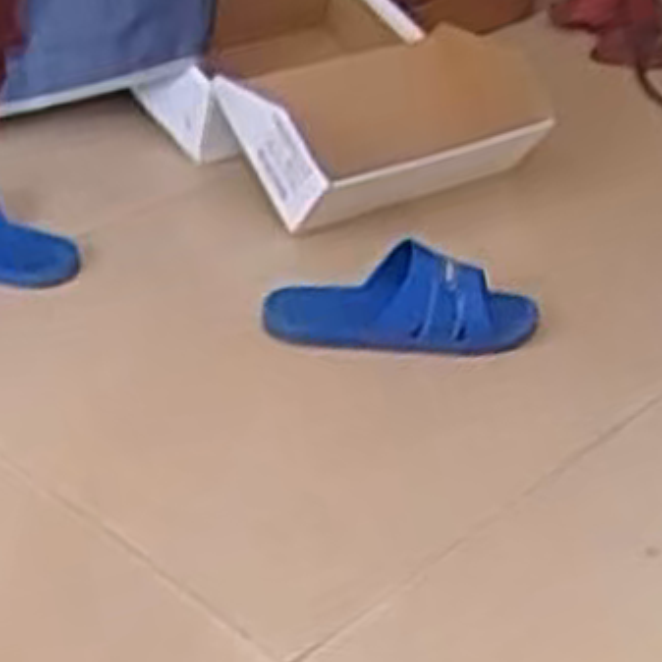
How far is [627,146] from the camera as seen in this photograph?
2.24 metres

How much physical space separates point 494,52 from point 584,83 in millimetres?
433

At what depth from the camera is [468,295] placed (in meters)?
1.57

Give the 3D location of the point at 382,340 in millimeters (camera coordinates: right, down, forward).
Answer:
(53, 10, 1552)

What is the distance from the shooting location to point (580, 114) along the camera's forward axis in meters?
2.27

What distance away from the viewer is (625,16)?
2342 mm

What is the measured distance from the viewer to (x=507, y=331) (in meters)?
1.58

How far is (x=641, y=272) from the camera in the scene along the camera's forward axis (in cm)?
213.0

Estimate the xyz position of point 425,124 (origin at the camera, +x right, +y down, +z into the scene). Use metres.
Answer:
(0.121, -0.265, 1.940)

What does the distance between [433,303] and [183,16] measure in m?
0.54

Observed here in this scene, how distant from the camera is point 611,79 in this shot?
90.62 inches

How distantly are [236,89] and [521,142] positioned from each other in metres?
0.36

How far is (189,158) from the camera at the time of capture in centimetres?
186.5

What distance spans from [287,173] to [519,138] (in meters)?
0.32

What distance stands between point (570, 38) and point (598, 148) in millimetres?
228

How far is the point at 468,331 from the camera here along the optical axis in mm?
1565

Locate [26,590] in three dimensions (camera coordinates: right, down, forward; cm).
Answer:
(-22.5, 19.2, 113.9)

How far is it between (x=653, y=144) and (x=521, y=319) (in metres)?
0.75
